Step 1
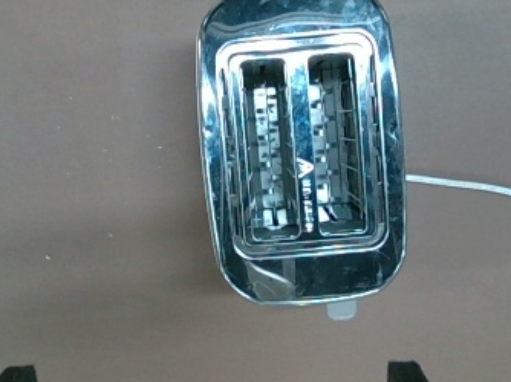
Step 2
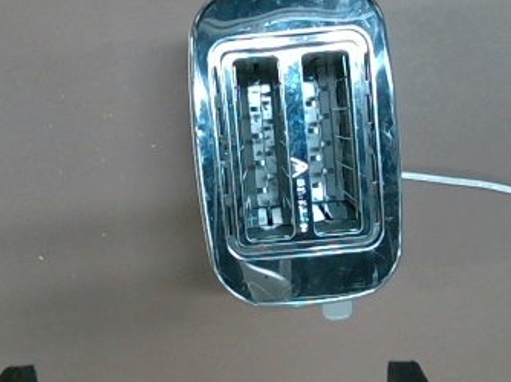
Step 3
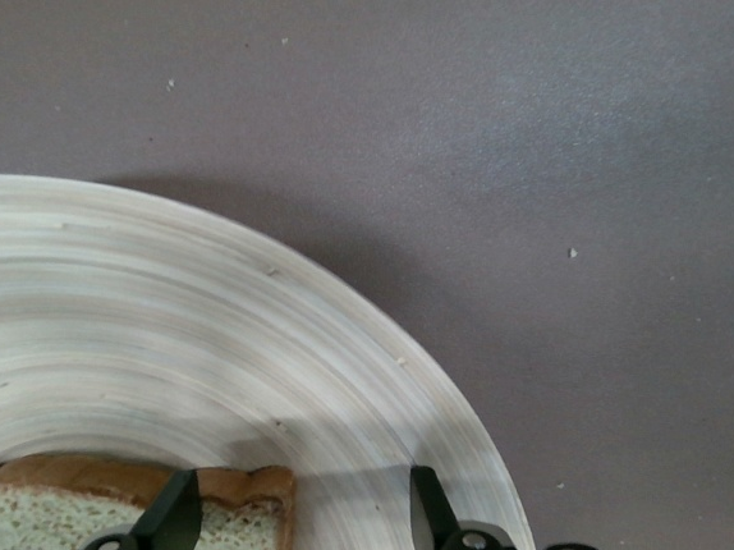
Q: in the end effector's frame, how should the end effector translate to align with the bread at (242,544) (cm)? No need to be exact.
left 2 cm, then down 2 cm
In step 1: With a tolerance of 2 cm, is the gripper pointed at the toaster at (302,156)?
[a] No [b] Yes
a
